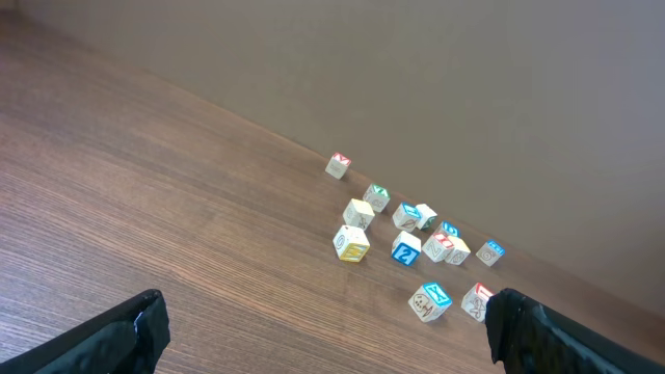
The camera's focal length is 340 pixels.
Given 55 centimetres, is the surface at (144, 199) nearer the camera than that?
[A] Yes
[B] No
[A]
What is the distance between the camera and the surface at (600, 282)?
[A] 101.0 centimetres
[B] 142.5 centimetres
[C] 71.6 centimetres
[C]
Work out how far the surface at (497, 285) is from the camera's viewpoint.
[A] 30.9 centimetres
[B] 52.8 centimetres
[B]
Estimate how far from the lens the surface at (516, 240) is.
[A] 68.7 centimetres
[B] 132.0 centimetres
[A]
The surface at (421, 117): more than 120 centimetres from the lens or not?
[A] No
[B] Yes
[A]
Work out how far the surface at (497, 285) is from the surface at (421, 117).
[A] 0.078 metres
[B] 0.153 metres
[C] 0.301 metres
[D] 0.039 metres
[C]
